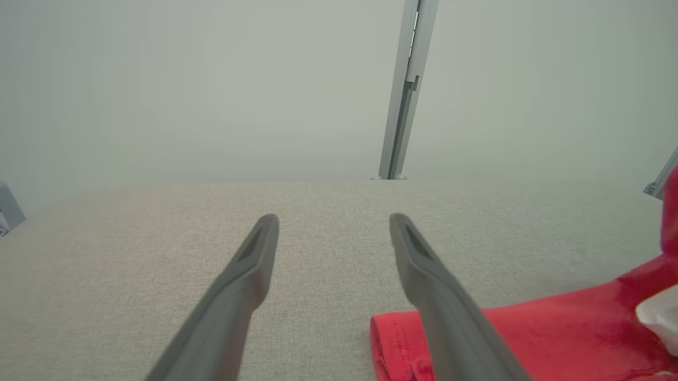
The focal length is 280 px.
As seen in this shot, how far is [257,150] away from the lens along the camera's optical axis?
67.8 cm

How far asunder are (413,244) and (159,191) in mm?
408

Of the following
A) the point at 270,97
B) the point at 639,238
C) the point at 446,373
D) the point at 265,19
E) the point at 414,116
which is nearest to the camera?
the point at 446,373

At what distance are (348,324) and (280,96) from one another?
1.794 feet

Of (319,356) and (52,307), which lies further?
(52,307)

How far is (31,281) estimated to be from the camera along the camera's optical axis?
23.1 cm

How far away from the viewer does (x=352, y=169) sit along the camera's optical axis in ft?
2.441

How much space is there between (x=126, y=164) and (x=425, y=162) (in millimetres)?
751

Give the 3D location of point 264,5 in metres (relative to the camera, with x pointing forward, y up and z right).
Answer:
(0.552, 0.363, -0.147)

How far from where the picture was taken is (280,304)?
0.220 meters

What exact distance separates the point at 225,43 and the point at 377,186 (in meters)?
0.435

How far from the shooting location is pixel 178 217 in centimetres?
32.8

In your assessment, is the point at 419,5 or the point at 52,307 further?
the point at 419,5

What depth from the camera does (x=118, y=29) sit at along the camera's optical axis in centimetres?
52.5

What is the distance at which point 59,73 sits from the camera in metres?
0.537

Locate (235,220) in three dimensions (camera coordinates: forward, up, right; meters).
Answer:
(0.324, -0.035, -0.121)

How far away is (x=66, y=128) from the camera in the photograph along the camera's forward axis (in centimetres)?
58.5

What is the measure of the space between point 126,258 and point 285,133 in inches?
18.27

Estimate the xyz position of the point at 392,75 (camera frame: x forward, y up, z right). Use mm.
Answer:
(651, 265, 123)

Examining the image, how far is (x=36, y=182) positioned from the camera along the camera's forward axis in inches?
24.65

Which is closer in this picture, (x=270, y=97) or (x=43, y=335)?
(x=43, y=335)

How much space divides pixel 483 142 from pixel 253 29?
0.635 m

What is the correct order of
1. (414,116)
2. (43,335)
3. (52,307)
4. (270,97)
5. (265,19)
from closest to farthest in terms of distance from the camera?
(43,335)
(52,307)
(265,19)
(270,97)
(414,116)
